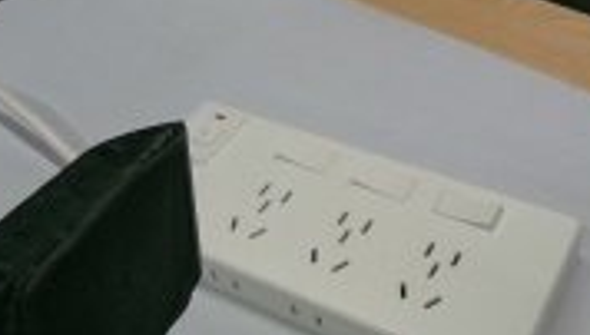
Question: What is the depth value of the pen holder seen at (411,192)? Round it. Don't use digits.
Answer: not in view

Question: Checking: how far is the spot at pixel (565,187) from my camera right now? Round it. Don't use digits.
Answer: thirty-five centimetres

